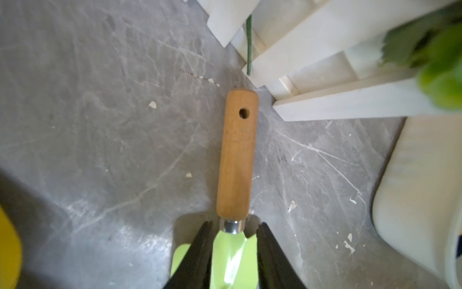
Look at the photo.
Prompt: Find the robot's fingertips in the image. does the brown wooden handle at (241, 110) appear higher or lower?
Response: higher

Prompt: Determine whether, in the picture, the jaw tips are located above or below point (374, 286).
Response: above

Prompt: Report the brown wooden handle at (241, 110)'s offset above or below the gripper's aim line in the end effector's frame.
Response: 5.6 cm up

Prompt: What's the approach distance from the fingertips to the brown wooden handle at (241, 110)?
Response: 4.1 cm

